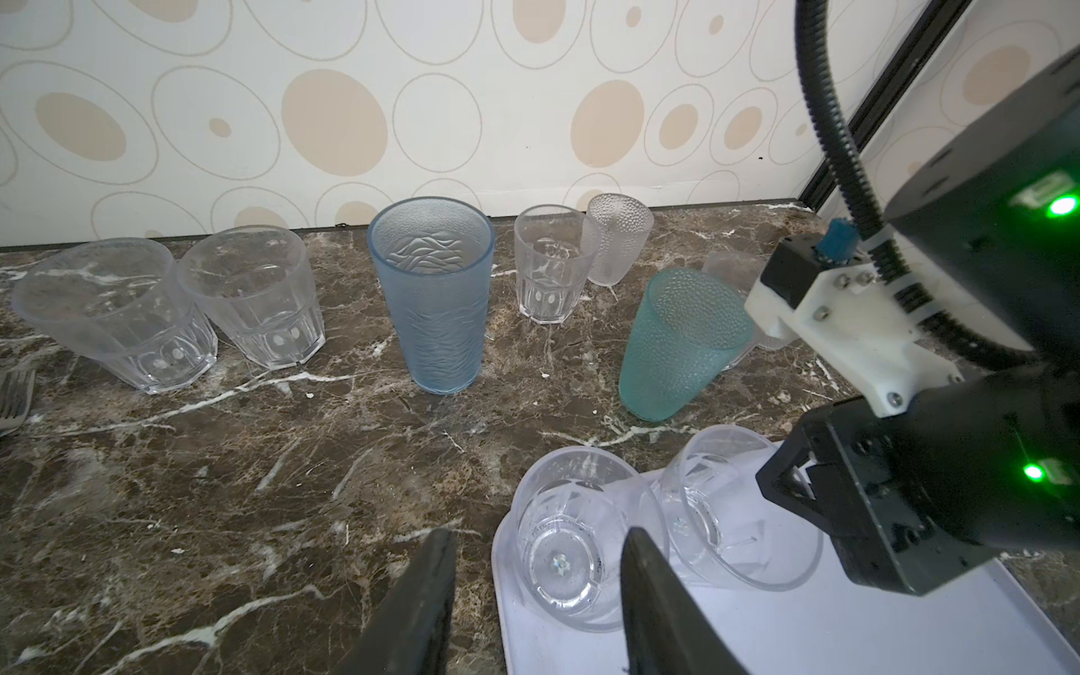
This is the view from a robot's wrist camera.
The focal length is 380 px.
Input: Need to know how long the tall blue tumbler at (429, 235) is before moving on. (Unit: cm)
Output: ~14.6 cm
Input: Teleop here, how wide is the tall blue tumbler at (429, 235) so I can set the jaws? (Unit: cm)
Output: ~7.3 cm
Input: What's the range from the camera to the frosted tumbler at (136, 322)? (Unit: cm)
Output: ~26.5 cm
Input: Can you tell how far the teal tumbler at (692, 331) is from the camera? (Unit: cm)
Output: ~26.8 cm
